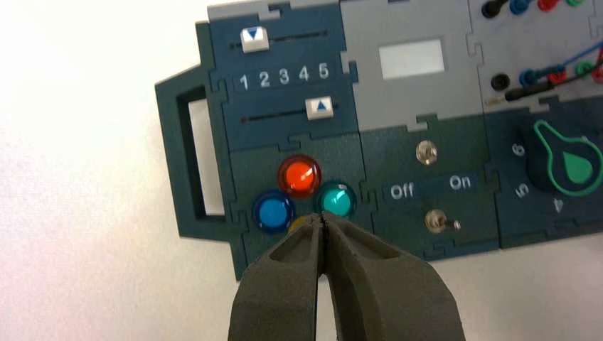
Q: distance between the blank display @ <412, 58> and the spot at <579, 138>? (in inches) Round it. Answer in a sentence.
From the blank display @ <412, 58> to the spot at <579, 138> it is 6 inches.
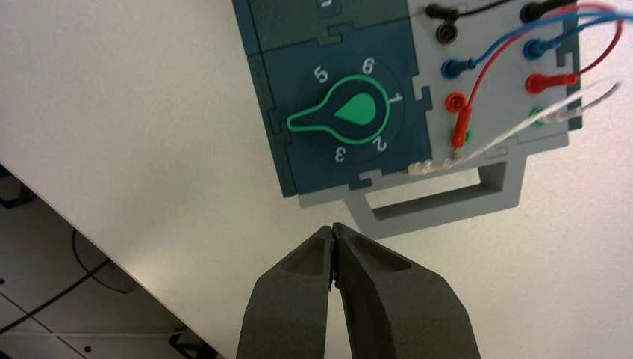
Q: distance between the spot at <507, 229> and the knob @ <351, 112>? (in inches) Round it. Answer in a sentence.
From the spot at <507, 229> to the knob @ <351, 112> it is 10 inches.
